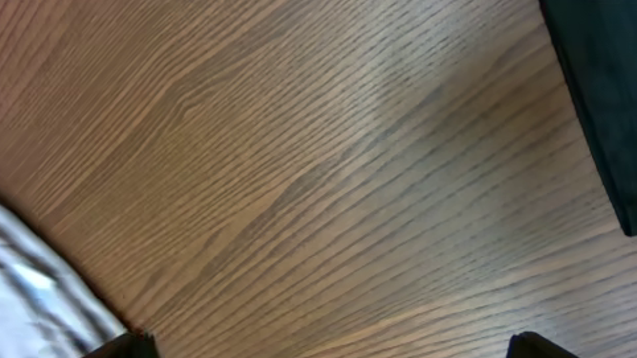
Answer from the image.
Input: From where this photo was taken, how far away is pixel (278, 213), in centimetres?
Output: Somewhere near 30.6 centimetres.
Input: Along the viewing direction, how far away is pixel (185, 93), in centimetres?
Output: 30.2 centimetres or so.
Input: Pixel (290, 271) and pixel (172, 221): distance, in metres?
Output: Roughly 0.102 metres.
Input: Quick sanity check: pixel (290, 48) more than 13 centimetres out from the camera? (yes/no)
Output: yes
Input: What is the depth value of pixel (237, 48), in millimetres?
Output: 281 millimetres, roughly.
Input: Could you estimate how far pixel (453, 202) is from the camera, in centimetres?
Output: Depth: 26.5 centimetres.
